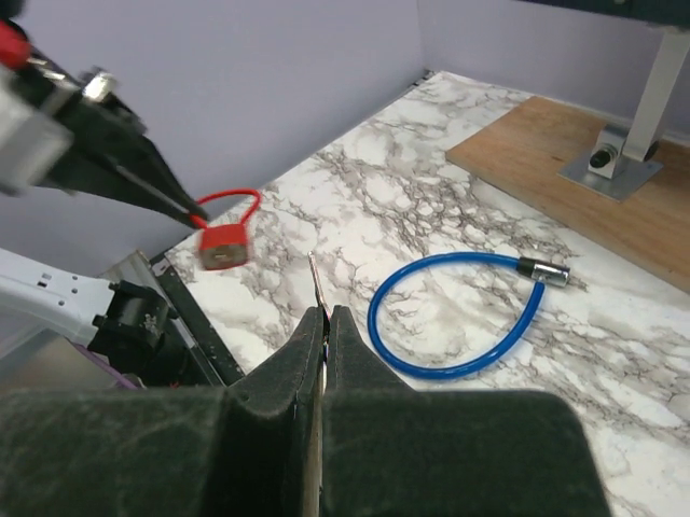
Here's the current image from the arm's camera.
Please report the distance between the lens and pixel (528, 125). around 28.4 in
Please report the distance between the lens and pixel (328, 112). around 34.7 in
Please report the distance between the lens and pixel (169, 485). around 1.2 in
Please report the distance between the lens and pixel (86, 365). around 24.4 in
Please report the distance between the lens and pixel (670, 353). around 17.2 in
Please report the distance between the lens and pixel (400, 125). around 32.9 in
